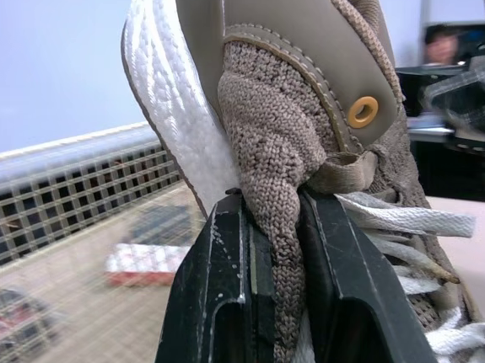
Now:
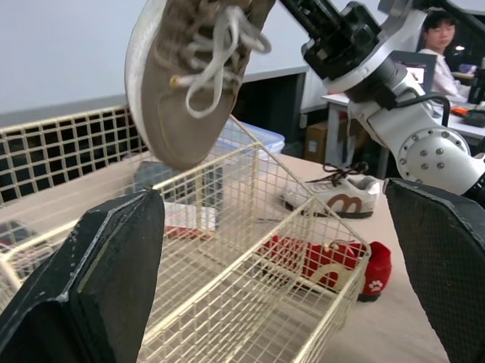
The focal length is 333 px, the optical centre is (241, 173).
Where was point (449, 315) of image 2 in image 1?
on the gripper
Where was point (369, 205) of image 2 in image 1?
hidden
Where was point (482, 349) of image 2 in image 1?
on the gripper
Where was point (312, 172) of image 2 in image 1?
hidden
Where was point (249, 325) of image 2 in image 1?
out of view
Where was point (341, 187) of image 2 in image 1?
hidden
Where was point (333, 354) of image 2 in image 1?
out of view
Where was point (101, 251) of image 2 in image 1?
on the gripper
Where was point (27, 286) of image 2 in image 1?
on the gripper
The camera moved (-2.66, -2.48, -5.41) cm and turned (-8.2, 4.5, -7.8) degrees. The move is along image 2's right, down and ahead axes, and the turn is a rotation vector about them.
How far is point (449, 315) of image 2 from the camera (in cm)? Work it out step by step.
In image 1: it moves with the camera, so can't triangulate
Depth by eye ≈ 7.0 cm
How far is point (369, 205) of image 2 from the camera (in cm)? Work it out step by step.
In image 1: hidden, so can't triangulate
Depth by eye ≈ 55.1 cm
